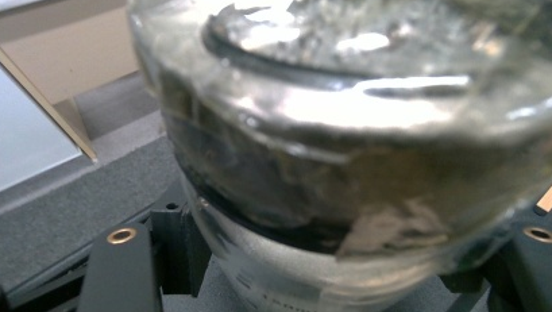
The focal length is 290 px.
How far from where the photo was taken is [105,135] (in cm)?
157.1

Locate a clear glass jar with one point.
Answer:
(344, 150)

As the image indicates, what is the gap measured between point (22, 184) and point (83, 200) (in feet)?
1.171

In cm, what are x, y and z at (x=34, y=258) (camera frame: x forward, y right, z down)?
(113.1, -93.2, 39.6)

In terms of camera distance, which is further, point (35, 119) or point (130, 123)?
point (130, 123)

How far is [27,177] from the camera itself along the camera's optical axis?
140.1 cm

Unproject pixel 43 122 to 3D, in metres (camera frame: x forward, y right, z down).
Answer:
(1.315, -1.039, -0.151)

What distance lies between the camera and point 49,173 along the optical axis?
1421 mm

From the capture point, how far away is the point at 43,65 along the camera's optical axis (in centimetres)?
115.7

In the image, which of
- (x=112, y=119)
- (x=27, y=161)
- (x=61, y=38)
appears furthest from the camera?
(x=112, y=119)

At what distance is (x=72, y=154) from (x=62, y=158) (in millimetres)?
45

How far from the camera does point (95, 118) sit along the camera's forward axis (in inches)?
65.95

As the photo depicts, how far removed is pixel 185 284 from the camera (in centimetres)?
7.6

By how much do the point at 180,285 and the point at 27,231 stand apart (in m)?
1.543

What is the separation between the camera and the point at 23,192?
1.351m

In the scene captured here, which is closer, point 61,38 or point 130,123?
point 61,38

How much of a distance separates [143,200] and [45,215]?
1.401ft

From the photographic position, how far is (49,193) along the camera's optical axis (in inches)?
52.74
